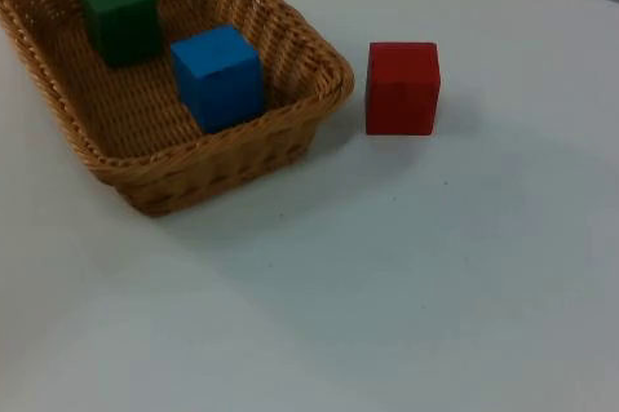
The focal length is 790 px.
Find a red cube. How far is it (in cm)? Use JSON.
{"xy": [403, 69], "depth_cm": 56.2}
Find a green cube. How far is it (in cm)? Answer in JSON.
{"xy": [119, 4], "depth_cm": 60.9}
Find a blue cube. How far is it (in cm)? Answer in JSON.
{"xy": [217, 67], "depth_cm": 54.8}
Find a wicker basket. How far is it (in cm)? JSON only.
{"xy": [122, 116], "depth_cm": 60.2}
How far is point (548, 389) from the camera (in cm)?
44.3
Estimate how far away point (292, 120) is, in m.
0.508
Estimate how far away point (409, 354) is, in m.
0.461
